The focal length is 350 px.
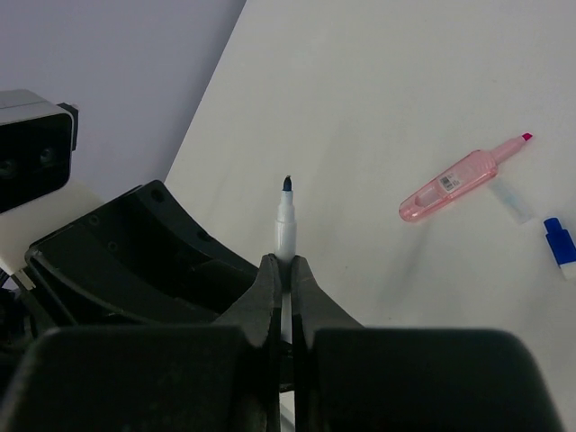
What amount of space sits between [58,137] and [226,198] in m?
0.349

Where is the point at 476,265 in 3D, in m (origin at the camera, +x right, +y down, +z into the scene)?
(0.143, 0.035, 0.271)

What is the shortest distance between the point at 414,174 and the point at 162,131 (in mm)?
487

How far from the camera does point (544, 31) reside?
29.4cm

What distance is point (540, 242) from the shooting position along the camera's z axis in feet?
0.818

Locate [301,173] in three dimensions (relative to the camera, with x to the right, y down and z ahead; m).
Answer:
(0.012, -0.056, 0.424)

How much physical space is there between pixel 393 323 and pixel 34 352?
297mm

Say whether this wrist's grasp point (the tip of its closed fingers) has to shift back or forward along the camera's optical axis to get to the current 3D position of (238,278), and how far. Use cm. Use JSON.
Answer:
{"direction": "forward", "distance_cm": 2.7}

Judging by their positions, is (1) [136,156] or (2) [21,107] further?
(1) [136,156]

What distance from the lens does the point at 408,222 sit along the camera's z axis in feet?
1.044

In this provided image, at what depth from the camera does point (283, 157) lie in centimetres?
45.3

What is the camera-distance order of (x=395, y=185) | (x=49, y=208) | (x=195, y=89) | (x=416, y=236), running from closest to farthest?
(x=49, y=208), (x=416, y=236), (x=395, y=185), (x=195, y=89)

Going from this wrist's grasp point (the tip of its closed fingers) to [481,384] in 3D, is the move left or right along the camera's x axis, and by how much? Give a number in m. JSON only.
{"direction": "right", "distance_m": 0.019}

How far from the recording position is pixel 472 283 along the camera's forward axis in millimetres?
269

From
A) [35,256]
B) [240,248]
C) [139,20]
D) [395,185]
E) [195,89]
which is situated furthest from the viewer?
[195,89]

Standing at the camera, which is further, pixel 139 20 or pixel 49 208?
pixel 139 20

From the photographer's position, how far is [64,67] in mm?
519

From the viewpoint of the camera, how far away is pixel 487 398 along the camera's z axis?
0.030 m

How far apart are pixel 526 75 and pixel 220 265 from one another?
29.7 cm

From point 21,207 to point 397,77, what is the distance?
1.170ft

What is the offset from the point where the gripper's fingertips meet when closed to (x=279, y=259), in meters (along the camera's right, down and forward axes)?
(-0.003, -0.004, -0.010)

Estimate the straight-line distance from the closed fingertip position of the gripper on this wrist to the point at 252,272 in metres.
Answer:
0.034

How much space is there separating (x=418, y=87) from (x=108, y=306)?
1.126ft

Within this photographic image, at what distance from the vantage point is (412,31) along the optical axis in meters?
0.384

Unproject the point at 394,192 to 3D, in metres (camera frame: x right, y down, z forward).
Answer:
(0.098, -0.027, 0.337)

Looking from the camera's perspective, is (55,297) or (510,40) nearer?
(55,297)

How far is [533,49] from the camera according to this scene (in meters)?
0.295
